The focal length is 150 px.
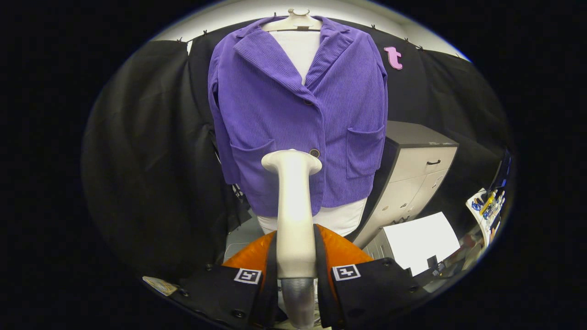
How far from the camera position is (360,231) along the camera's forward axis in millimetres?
677

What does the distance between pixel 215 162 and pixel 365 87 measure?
1096 mm

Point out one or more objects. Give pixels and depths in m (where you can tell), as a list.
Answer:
- dress form (300, 41)
- steamer (293, 206): 0.128 m
- patch pocket (364, 151): 0.344 m
- jacket (298, 114): 0.288 m
- cabinet (412, 169): 0.447 m

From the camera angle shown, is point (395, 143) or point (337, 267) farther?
point (395, 143)

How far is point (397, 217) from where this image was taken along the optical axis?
682 millimetres

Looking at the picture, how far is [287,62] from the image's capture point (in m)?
0.232

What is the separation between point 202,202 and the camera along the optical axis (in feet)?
3.107

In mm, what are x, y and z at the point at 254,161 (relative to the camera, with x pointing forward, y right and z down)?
(324, -97, -26)

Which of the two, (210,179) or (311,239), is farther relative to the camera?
(210,179)

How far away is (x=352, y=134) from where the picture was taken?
1.038 ft

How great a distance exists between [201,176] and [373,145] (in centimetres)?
107.2

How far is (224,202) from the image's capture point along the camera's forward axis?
3.895 feet

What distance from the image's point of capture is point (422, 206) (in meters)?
0.703

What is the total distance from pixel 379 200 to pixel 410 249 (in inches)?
15.93

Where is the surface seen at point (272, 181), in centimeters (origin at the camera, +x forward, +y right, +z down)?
(36.1, -6.2, 2.8)

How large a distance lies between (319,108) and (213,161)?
99.8cm

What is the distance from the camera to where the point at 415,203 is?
636 mm

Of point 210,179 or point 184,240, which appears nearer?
point 184,240
